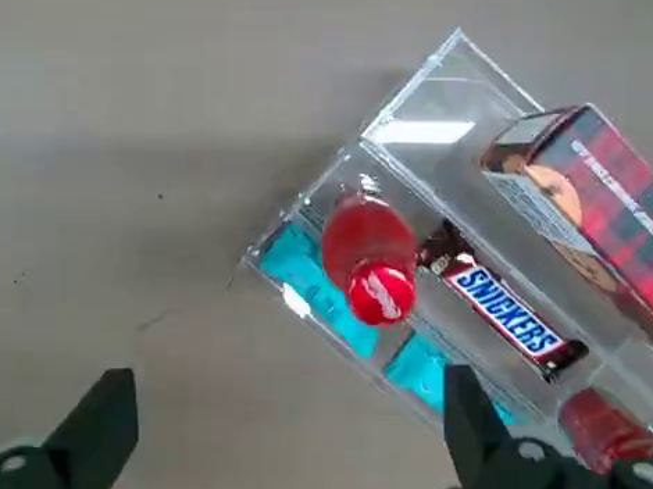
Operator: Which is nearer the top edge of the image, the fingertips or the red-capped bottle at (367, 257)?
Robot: the red-capped bottle at (367, 257)
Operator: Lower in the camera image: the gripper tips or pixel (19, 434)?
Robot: pixel (19, 434)
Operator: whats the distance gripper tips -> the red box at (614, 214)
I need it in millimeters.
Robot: 165 millimeters
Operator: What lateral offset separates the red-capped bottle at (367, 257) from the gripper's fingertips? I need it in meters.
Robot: right 0.026 meters
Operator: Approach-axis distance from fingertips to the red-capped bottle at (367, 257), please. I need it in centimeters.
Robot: 7.1 centimeters
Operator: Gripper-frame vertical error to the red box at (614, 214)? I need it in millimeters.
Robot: up 31 millimeters
